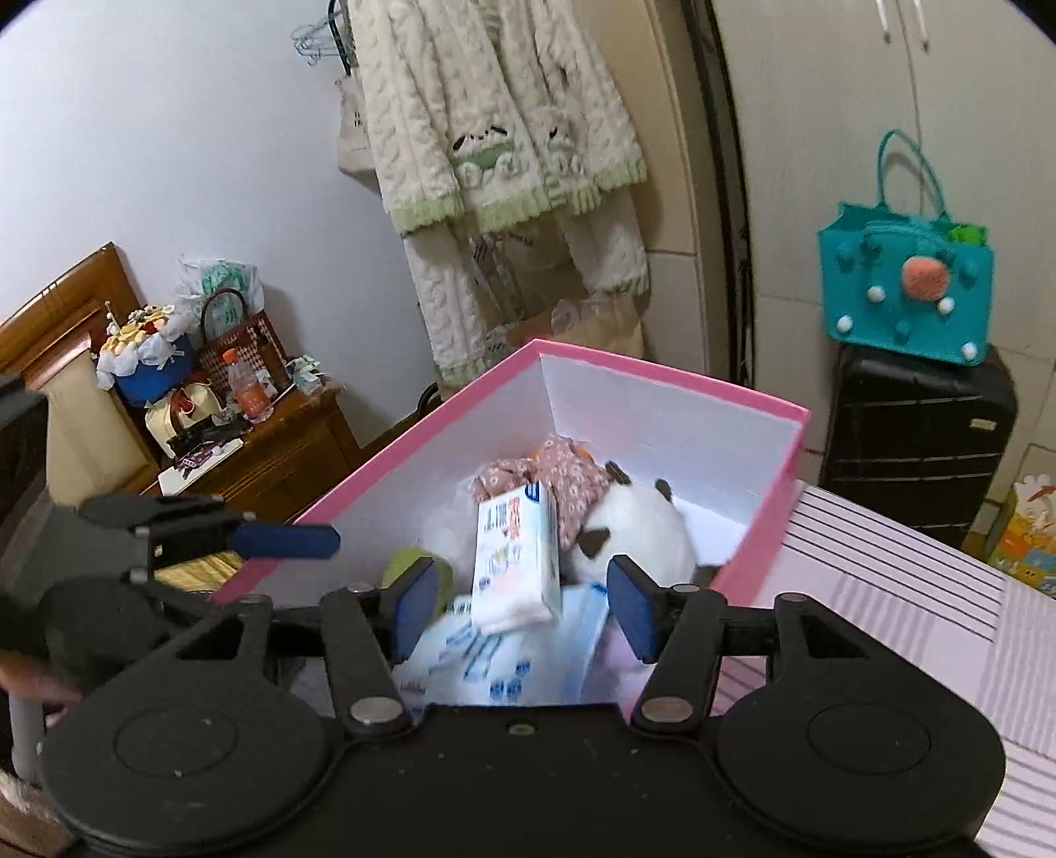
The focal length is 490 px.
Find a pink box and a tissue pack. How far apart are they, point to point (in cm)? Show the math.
Pink box: at (727, 445), depth ≈ 28.6 cm
Tissue pack: at (515, 570), depth ≈ 23.9 cm
Gap in the image plane ≈ 14.5 cm
Depth gap = 28.6 - 23.9 = 4.7 cm
Straight-line distance = √(gap in the image plane² + depth gap²) = √(14.5² + 4.7²) = 15.2 cm
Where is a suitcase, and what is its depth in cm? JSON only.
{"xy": [918, 433], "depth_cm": 61.5}
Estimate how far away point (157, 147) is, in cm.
78.8
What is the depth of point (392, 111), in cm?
64.6
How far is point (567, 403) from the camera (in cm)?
37.6
